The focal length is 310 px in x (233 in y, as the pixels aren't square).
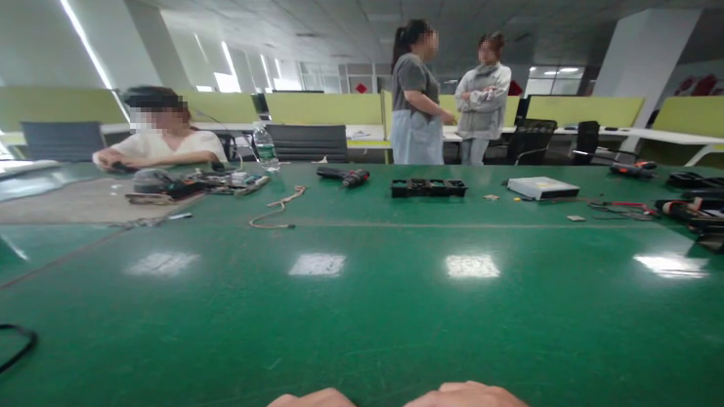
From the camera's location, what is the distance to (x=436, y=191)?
956mm

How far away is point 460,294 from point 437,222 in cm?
33.8

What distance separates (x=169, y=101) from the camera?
5.302 ft

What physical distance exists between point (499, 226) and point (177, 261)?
26.58 inches

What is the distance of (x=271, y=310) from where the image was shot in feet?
1.424

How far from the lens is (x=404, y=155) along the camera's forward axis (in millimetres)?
2215

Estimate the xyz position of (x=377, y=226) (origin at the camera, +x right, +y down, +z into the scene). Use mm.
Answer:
(38, 74, 726)

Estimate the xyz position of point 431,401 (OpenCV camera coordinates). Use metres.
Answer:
(0.052, 0.208, 0.203)

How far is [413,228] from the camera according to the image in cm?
70.0

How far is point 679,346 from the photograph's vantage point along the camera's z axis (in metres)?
0.279

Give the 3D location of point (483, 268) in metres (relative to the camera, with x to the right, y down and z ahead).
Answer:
(0.215, 0.150, 0.501)

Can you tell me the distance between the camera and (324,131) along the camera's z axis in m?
2.100

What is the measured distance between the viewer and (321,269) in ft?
1.761

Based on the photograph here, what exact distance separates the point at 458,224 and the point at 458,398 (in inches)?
22.10

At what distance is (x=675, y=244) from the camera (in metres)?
0.560
